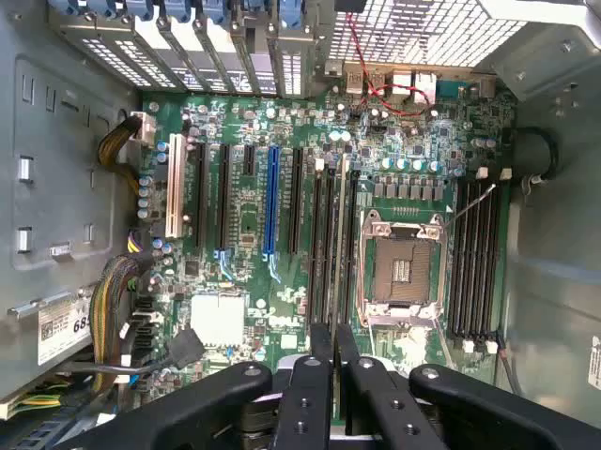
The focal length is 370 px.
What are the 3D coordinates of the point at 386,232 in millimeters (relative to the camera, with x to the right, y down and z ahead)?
(74, 3, 314)

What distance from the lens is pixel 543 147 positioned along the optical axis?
0.282m

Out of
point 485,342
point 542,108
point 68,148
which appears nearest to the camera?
point 68,148

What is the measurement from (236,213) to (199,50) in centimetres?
13.0

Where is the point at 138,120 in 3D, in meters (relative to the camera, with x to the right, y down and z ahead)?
(-0.114, -0.077, 0.259)

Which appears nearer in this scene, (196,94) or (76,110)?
(76,110)

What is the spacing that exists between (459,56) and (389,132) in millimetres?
77

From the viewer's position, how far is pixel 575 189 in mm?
252

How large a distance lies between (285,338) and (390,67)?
0.774 ft

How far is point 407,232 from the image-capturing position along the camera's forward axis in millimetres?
317

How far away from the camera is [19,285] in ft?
0.645

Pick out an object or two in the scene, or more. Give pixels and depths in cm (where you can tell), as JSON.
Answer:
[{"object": "motherboard", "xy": [414, 151], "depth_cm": 31.4}, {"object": "ram", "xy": [339, 244]}, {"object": "CPU socket", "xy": [404, 267], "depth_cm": 31.8}]

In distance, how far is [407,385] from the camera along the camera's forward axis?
10.3 cm

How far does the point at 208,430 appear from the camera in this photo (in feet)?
0.289

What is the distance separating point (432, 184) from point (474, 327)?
0.131 metres

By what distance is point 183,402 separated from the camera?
0.086 metres

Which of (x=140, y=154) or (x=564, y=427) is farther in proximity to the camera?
(x=140, y=154)

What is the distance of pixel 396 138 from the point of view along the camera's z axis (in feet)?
1.030
